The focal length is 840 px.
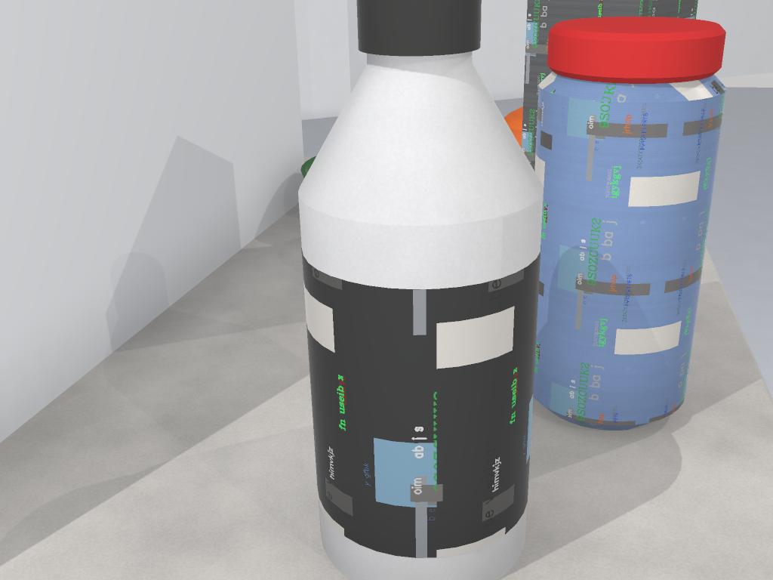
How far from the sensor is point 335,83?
13.214 feet

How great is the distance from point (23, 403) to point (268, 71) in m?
0.269

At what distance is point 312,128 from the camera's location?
3.851 metres

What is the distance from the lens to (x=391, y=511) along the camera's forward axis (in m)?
0.225

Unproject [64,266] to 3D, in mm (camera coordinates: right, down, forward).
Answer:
(-130, -10, 341)

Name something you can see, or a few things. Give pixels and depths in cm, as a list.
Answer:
- bottle [421,307]: 20.0 cm

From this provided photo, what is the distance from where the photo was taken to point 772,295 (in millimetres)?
2024

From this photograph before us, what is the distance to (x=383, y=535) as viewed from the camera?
0.229m

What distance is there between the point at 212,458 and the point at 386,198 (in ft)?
0.486

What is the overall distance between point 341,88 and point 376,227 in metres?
3.976

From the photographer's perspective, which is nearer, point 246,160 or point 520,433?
point 520,433

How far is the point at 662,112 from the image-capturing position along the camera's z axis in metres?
0.259

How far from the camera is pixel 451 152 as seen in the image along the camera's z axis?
19.5 cm

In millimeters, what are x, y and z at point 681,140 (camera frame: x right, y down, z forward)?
(93, -47, 264)

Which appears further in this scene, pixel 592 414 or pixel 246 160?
pixel 246 160

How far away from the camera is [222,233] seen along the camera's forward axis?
474 millimetres

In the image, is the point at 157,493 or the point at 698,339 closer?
the point at 157,493

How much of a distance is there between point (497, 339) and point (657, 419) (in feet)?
0.411
